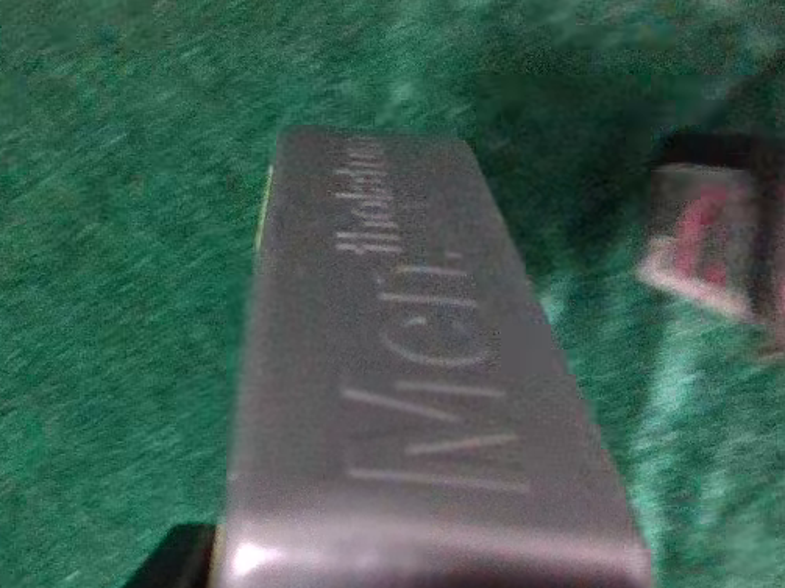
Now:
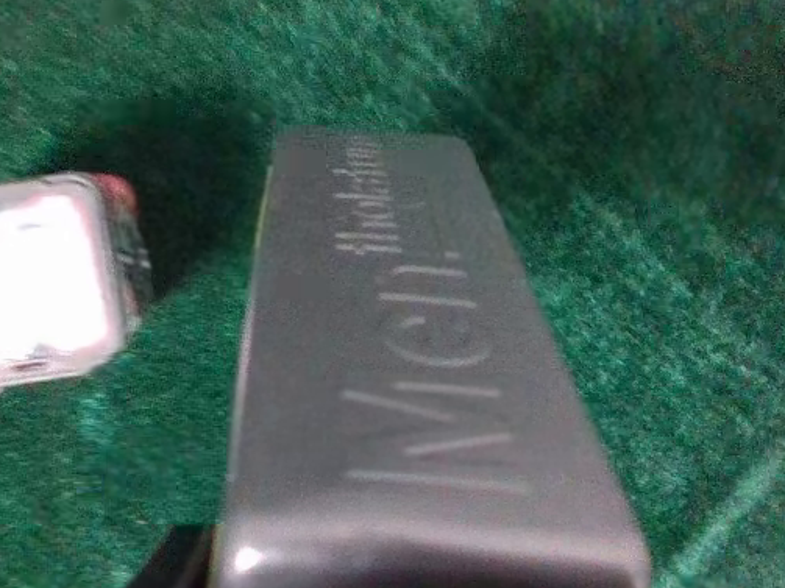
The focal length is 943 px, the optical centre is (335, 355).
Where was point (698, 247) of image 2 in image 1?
out of view
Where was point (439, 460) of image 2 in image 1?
moved
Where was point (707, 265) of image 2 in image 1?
out of view
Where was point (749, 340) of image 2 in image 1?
out of view
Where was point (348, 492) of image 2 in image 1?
moved
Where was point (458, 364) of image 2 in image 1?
moved
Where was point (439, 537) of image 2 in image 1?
moved
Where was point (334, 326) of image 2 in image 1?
moved
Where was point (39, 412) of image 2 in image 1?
[619, 362]
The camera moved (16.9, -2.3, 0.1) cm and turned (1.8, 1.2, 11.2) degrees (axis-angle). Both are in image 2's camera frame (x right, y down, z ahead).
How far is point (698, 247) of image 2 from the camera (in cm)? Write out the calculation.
Match in image 1: out of view, so can't triangulate
Depth: about 30.1 cm
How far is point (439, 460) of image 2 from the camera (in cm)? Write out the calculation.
Match in image 1: it moved, so can't triangulate
Depth: about 8.4 cm
